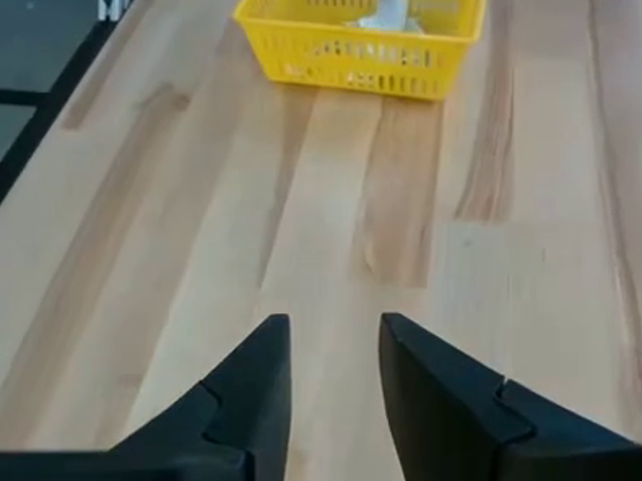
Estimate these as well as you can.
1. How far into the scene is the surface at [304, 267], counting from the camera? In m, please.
Roughly 0.293 metres.
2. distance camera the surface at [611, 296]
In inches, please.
Roughly 10.7 inches.
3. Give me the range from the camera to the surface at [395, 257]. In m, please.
Roughly 0.293 metres.
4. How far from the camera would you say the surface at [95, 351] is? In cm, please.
Roughly 27.2 centimetres.
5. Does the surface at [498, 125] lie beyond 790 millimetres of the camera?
No.
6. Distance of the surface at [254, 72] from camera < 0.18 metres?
No.
